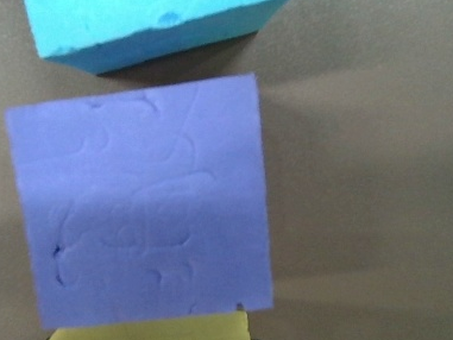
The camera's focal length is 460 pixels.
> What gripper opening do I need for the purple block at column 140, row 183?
About 5.9 cm
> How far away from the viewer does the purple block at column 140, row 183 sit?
About 11.1 cm
